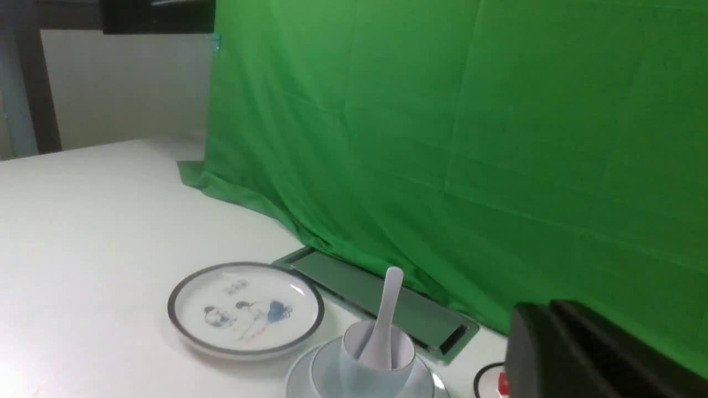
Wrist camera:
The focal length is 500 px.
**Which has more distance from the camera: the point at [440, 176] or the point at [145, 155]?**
The point at [145, 155].

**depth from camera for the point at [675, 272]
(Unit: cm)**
57.4 cm.

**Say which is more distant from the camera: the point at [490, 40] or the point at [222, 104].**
The point at [222, 104].

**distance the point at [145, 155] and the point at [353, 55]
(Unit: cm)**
56.7 cm.

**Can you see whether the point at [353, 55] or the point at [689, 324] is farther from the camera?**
The point at [353, 55].

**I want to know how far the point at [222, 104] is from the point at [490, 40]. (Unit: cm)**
52.6 cm.

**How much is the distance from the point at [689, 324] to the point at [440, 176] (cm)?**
34.7 cm.

